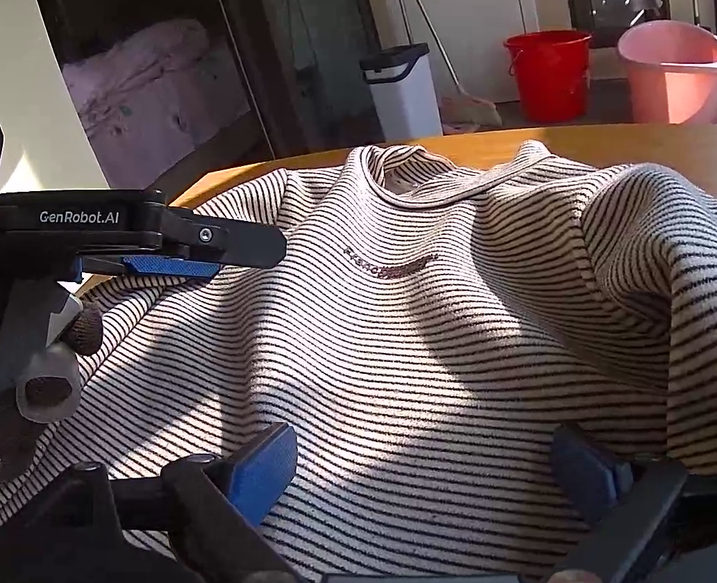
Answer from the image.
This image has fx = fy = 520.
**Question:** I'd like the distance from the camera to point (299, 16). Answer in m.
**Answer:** 1.96 m.

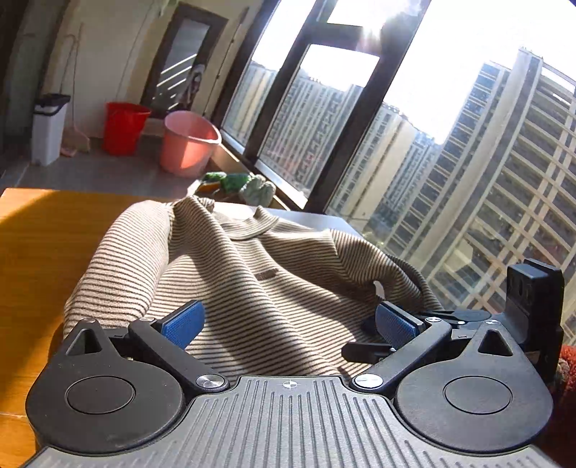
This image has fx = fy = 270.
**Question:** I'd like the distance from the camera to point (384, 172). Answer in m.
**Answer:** 1.10 m.

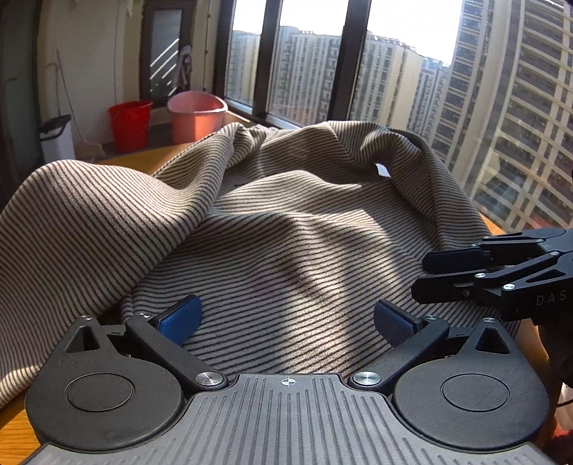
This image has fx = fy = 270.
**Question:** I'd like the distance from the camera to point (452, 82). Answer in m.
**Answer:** 0.73 m.

